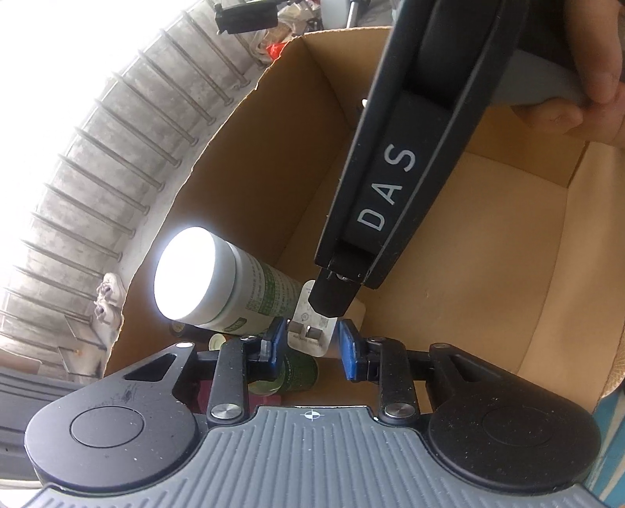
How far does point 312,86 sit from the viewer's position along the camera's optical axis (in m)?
0.205

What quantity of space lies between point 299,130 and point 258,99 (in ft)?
0.149

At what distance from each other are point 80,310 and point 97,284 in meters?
0.193

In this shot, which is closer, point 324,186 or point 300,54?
point 300,54

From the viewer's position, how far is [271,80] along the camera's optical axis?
179mm

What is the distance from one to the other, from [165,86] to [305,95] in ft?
4.423

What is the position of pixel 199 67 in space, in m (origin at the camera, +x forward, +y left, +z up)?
(1.158, 0.582, 0.948)

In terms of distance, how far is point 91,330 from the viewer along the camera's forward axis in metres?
1.200

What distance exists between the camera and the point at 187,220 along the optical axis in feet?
0.569

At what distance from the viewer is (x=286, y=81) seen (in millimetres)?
188

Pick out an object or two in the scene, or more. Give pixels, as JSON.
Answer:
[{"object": "tall white-capped bottle", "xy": [211, 281]}, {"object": "cardboard box", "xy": [469, 250]}, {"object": "white plug adapter", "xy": [311, 332]}]

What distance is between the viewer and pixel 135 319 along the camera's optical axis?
0.161m

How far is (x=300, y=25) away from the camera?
1037mm

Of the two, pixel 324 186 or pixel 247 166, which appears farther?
pixel 324 186

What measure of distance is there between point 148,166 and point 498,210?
5.007 ft

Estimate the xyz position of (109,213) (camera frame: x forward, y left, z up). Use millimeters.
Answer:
(1210, 1046, 222)

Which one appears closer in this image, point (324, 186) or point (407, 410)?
point (407, 410)

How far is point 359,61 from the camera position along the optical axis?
0.591 feet
